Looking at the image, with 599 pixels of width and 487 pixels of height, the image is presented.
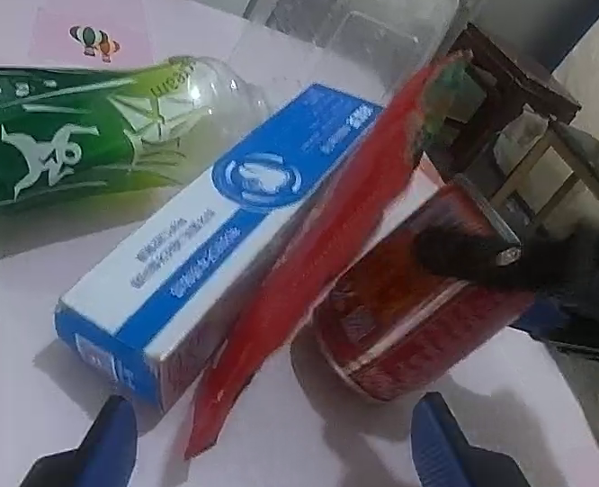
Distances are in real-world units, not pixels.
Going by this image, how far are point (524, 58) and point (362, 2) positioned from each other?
141.3 cm

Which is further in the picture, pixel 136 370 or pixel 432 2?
pixel 432 2

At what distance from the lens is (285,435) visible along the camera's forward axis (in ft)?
0.709

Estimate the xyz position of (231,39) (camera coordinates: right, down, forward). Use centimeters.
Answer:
(-6.1, -18.8, 48.0)

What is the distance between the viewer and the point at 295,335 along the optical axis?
259 mm

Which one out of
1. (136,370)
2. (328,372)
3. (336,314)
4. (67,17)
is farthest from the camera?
(67,17)

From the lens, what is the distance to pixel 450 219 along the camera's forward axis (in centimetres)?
19.7

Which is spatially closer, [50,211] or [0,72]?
[0,72]

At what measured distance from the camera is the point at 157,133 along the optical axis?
232 mm

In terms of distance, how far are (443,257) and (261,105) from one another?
5.53 inches

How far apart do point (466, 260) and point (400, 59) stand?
0.518 feet

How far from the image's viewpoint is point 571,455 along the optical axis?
29.2 cm

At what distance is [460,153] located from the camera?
152.1 cm

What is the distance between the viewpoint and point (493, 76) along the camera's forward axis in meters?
1.407

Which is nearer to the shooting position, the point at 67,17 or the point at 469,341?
the point at 469,341

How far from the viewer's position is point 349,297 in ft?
0.723

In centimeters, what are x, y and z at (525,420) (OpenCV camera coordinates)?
(13.4, 10.3, 29.4)

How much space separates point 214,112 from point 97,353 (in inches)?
5.09

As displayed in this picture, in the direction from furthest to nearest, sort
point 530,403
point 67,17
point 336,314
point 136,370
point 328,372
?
point 67,17
point 530,403
point 328,372
point 336,314
point 136,370

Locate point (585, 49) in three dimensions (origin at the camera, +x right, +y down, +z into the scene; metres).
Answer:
(1.011, -0.693, 1.679)

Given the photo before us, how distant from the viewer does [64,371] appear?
18.9cm

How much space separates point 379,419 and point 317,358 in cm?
4.1

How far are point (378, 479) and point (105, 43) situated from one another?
346mm
